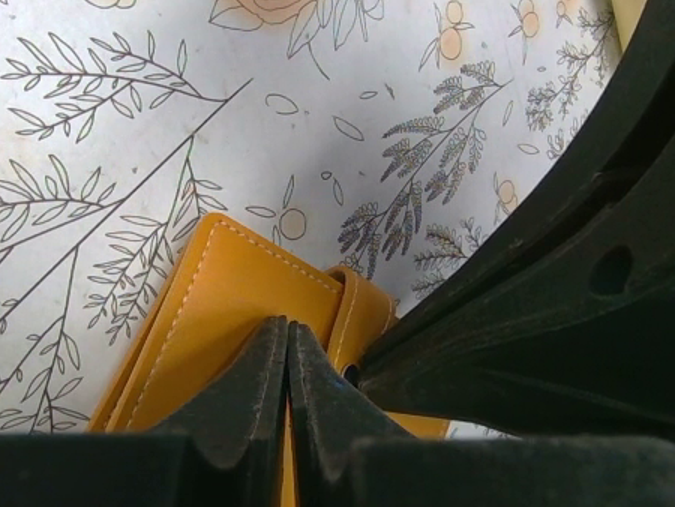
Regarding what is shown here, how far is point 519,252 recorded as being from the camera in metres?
0.127

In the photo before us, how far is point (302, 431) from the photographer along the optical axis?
81mm

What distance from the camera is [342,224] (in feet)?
0.593

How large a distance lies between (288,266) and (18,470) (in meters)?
0.123

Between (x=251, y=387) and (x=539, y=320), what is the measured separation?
2.17 inches

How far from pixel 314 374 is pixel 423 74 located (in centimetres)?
12.9

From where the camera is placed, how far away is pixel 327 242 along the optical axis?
0.583 ft

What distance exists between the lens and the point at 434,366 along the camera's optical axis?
0.137m

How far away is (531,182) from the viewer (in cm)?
24.0

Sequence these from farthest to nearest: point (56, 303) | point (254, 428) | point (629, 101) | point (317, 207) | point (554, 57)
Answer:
point (554, 57) → point (317, 207) → point (56, 303) → point (629, 101) → point (254, 428)

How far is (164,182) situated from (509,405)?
98mm

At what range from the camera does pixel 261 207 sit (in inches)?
6.40

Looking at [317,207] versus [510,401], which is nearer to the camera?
[510,401]

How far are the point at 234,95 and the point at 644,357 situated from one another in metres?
0.113

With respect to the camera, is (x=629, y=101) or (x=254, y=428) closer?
(x=254, y=428)

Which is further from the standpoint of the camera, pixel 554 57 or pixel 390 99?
pixel 554 57

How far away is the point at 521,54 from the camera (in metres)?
0.231

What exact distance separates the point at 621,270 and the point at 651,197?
1.3 centimetres

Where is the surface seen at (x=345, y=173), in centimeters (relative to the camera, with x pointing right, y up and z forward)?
(0.2, 2.4, 18.0)

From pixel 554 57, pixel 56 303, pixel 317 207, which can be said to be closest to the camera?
pixel 56 303

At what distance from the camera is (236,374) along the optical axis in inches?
4.01

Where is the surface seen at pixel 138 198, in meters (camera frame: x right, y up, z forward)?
(-0.048, 0.013, 0.140)

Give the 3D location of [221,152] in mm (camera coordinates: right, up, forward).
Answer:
(-31, 27, 153)
